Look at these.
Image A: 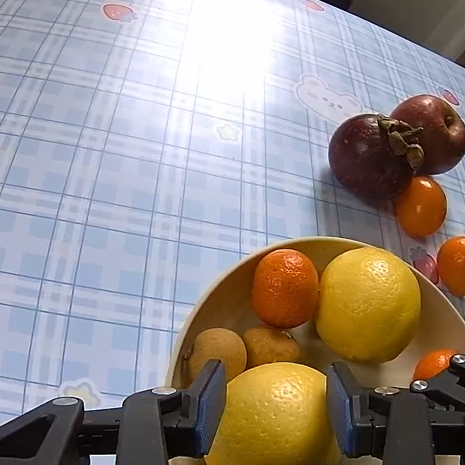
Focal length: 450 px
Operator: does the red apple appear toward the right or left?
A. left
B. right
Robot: B
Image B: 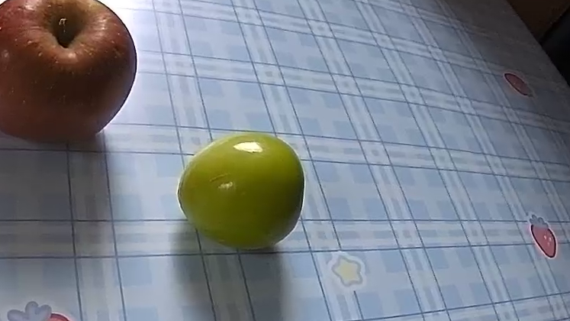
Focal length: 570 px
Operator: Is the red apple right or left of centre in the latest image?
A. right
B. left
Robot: B
